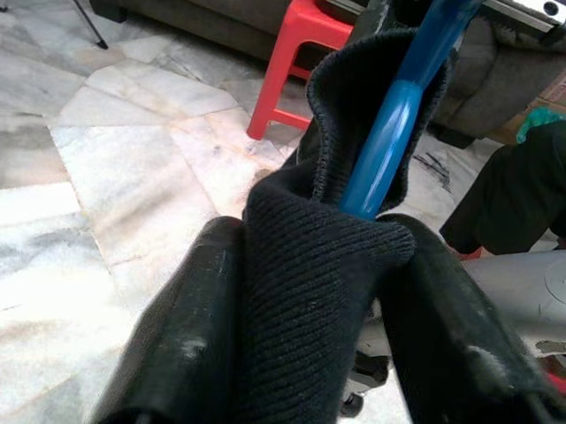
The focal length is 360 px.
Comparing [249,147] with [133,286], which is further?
[249,147]

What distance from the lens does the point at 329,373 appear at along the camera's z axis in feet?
0.20

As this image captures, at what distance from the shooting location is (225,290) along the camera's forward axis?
0.06 metres

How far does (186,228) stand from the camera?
3.023 ft

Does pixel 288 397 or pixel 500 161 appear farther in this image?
pixel 500 161

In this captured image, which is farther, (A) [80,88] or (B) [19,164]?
(A) [80,88]

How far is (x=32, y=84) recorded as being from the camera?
41.79 inches

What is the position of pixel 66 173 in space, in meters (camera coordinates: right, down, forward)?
(-0.570, -0.107, 0.920)

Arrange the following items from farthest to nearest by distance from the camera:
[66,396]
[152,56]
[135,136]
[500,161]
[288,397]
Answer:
[152,56] → [135,136] → [500,161] → [66,396] → [288,397]

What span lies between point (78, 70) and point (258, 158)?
0.66 m

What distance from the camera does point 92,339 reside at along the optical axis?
71.4cm

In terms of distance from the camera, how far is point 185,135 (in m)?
1.12

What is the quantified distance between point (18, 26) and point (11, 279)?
3.131ft

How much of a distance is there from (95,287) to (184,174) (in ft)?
1.28

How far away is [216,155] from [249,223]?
107.1 centimetres

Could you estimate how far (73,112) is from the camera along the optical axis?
3.424 feet

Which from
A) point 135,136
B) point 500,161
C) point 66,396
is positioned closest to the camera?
point 66,396

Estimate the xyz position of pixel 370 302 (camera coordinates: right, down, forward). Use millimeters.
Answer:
(17, 17, 70)

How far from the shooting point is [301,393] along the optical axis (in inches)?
2.37

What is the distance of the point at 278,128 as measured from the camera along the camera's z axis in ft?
4.16

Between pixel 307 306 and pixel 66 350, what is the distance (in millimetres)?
804

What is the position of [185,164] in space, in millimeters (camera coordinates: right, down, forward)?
(-297, -146, 1048)

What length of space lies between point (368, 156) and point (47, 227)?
0.94 meters
